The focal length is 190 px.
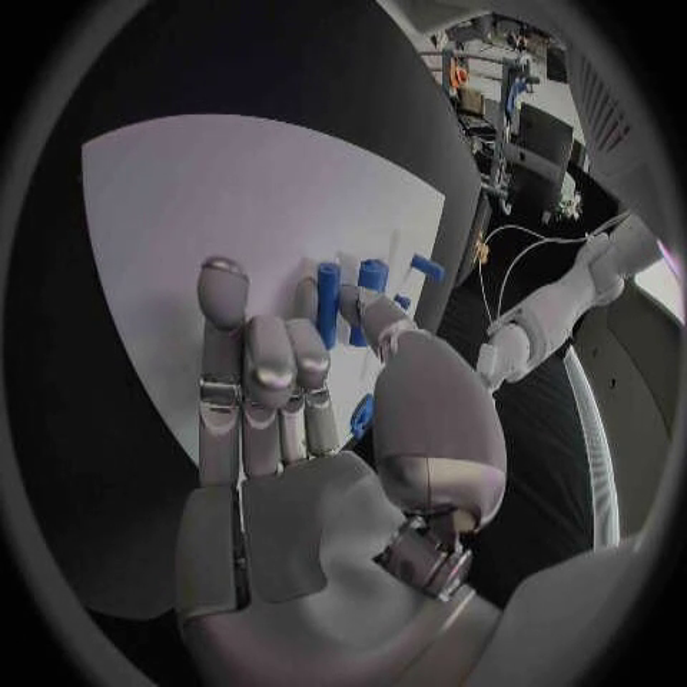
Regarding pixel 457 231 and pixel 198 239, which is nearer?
pixel 198 239

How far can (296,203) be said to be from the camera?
103 millimetres

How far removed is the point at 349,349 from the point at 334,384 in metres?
0.038

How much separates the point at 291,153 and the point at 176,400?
0.436 feet

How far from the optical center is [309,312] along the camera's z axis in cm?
12.5

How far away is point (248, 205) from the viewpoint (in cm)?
8.4

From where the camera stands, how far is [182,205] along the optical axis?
60 millimetres

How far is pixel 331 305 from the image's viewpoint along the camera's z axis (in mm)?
136

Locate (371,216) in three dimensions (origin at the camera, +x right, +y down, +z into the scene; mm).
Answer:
(29, -89, 154)

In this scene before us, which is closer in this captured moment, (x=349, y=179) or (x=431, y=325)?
(x=349, y=179)

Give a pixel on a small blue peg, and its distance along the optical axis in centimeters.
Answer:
(362,415), 34.3 centimeters

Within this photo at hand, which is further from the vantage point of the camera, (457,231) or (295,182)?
(457,231)

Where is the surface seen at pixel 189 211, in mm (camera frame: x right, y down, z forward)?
(-67, -48, 64)

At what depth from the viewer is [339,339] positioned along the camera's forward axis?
19.5 cm

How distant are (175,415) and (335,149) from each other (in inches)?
6.75

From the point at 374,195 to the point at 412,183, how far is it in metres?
0.076

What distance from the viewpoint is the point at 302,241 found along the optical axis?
118mm

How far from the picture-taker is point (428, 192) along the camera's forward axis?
8.42 inches
